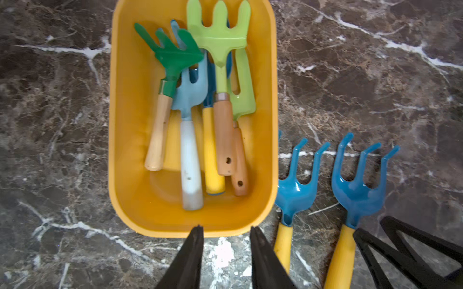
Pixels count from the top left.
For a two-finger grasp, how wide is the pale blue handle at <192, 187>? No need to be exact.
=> approximately 2 cm
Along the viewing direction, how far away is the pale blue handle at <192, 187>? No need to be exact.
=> approximately 19 cm
